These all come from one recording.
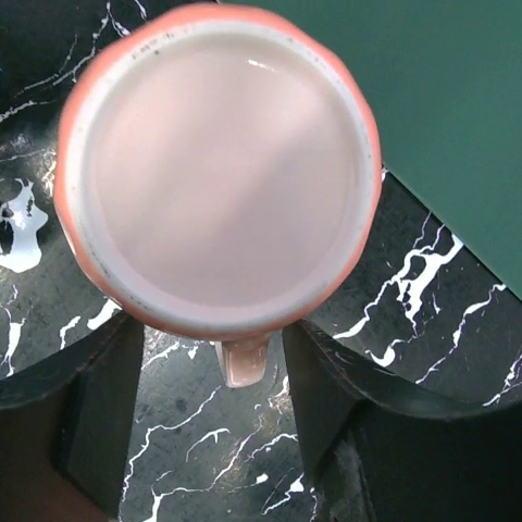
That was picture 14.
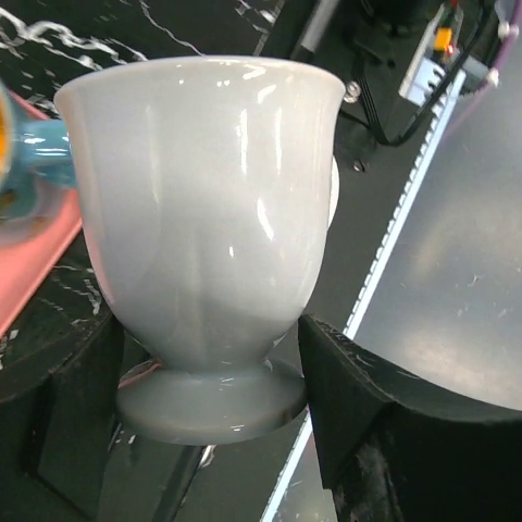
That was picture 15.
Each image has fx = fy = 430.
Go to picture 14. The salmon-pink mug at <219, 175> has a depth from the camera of 9.8 cm.
